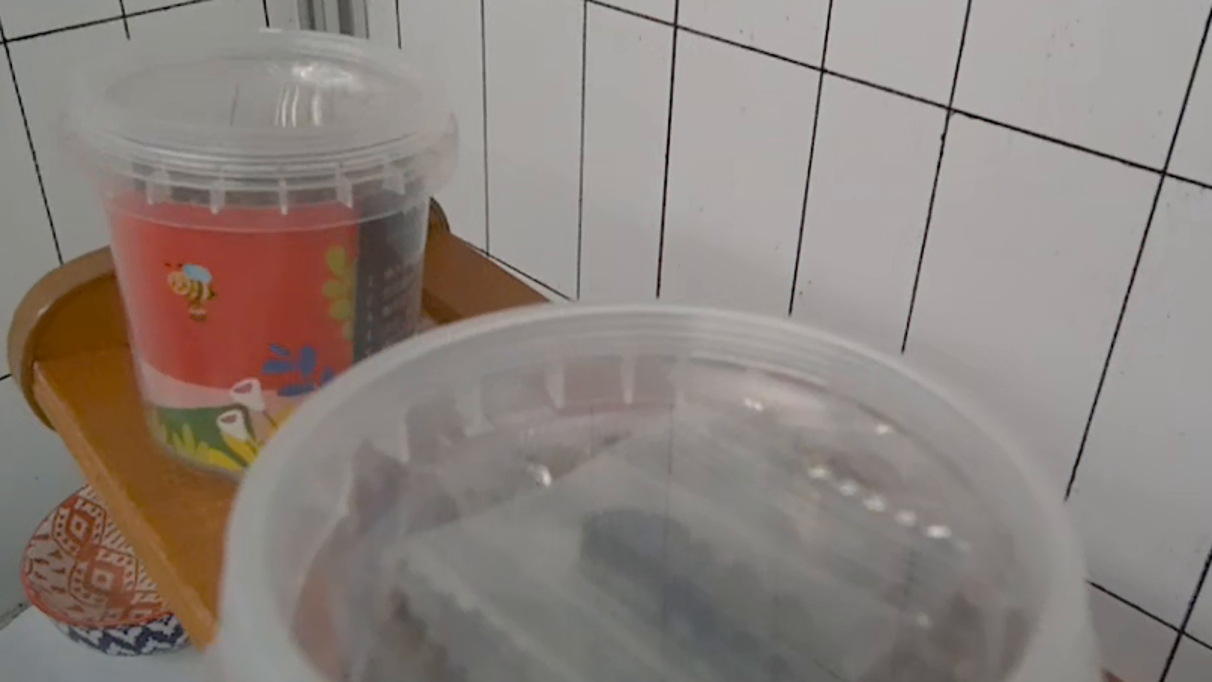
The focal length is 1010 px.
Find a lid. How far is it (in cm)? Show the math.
Pixel: (311, 116)
Opposite edges: (68, 115), (451, 115)
Span in the image = 451 − 68 = 383 px
Real span ≈ 6.8 cm
Distance from the camera = focal length × real span ÷ span in the image = 1010 × 6.8 ÷ 383 = 17.9 cm
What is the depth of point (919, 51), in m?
0.383
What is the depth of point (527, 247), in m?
0.596
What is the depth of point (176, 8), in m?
0.571
